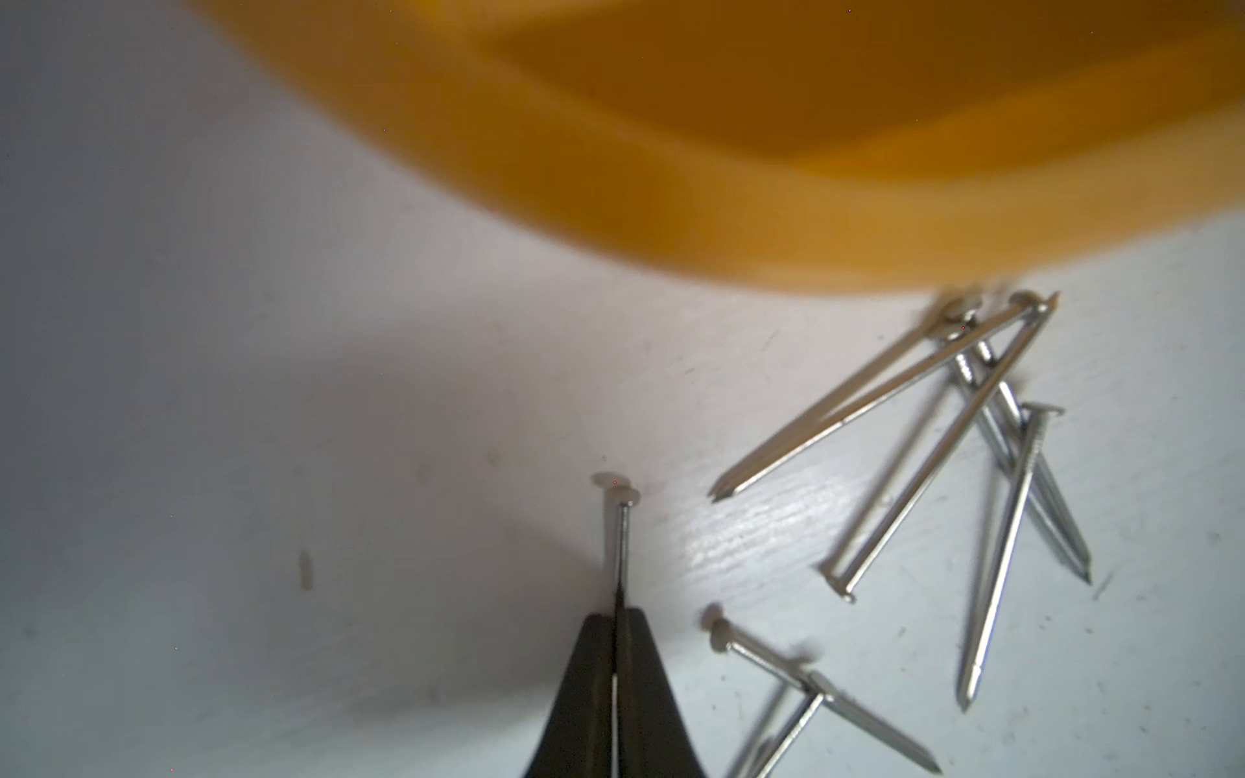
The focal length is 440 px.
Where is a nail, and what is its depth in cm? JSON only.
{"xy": [1039, 412], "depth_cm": 8.1}
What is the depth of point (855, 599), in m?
0.085
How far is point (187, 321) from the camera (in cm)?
6.5
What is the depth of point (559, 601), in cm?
7.6
